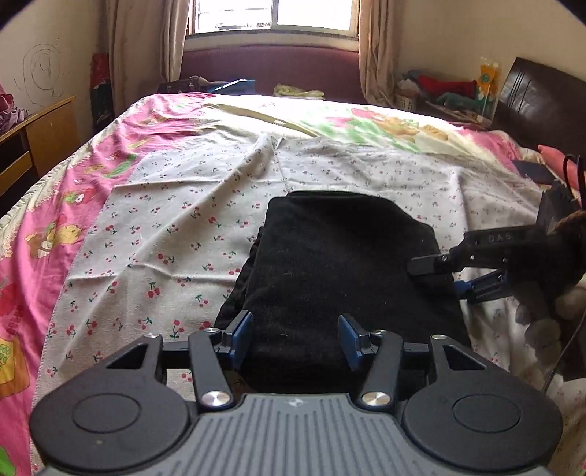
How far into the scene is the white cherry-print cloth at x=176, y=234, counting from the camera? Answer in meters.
0.279 meters

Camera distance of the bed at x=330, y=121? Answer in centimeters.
75.0 centimeters

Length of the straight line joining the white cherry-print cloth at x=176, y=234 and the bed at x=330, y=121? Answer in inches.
25.6 inches

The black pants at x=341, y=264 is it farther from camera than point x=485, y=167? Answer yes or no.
No

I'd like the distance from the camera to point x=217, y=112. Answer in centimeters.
76.2 centimeters

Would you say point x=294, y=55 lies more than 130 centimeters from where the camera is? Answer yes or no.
Yes

